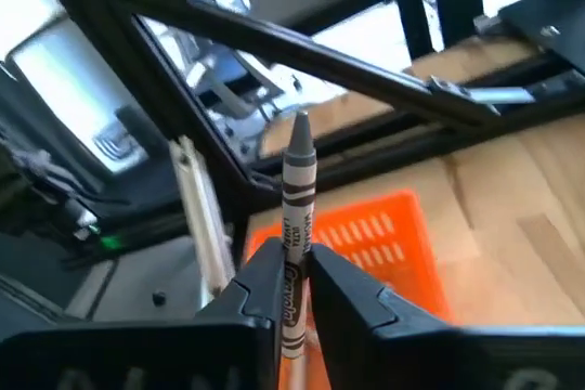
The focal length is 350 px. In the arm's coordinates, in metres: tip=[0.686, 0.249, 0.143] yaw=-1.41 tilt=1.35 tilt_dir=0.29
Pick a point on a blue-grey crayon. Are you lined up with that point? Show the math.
Blue-grey crayon: pixel (299, 173)
Spot straight below the gripper: (304, 255)
Error right in the image ≈ 0.012 m
Error up in the image ≈ -0.002 m
Image right, in the arm's axes = (cos(yaw), sin(yaw)) = (cos(-1.41), sin(-1.41)) = (0.160, -0.987)
Image up, in the arm's axes = (-sin(yaw), cos(yaw)) = (0.987, 0.160)
Move = error right × image right + error up × image up = 0.012 × (0.160, -0.987) + (-0.002) × (0.987, 0.160) = (0.000, -0.012) m
Target = tip + move = (0.686, 0.249) + (0.000, -0.012) = (0.686, 0.237) m
Distance to move = √(0.000² + (-0.012)²) = 0.012 m
Lined up (within 0.02 m)? 0.012 < 0.02, so yes
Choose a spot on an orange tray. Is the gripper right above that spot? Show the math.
Orange tray: pixel (374, 231)
Spot straight below the gripper: (304, 255)
Error right in the image ≈ 0.015 m
Error up in the image ≈ 0.094 m
Image right, in the arm's axes = (cos(yaw), sin(yaw)) = (cos(-1.41), sin(-1.41)) = (0.160, -0.987)
Image up, in the arm's axes = (-sin(yaw), cos(yaw)) = (0.987, 0.160)
Move = error right × image right + error up × image up = 0.015 × (0.160, -0.987) + 0.094 × (0.987, 0.160) = (0.095, 0.000) m
Target = tip + move = (0.686, 0.249) + (0.095, 0.000) = (0.781, 0.249) m
Distance to move = √(0.095² + 0.000²) = 0.095 m
Lined up (within 0.02 m)? 0.095 ≥ 0.02, so no
